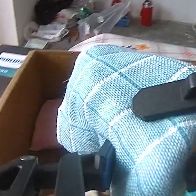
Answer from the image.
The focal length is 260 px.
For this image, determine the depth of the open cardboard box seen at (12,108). 0.344m.
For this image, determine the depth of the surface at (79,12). 1.704m.
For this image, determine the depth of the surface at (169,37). 1.720m.
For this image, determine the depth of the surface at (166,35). 1.730m.
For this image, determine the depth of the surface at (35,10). 1.731m.
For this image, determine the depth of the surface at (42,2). 1.757m.
